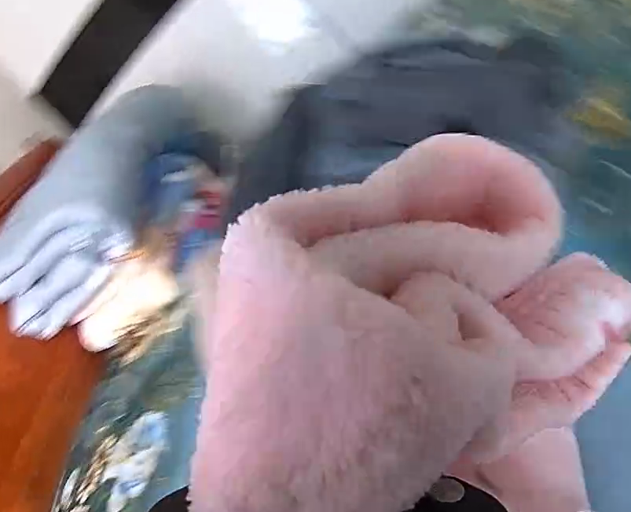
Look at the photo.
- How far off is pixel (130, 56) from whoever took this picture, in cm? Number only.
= 168.8
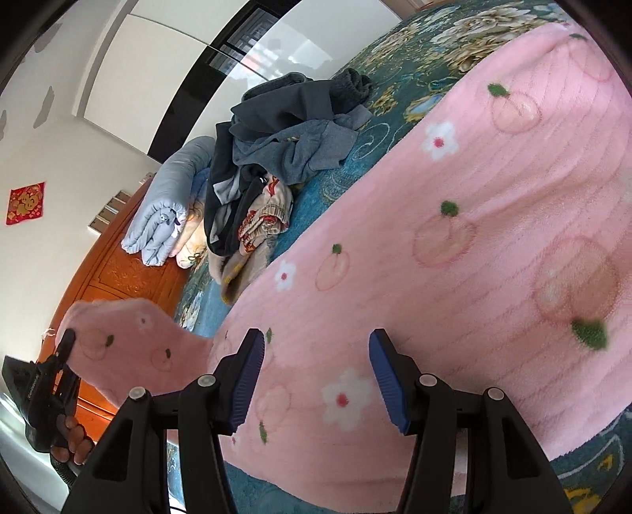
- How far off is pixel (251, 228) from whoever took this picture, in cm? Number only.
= 38.2
